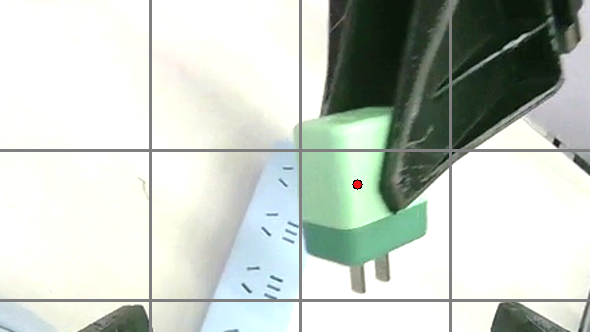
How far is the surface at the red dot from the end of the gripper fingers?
49mm

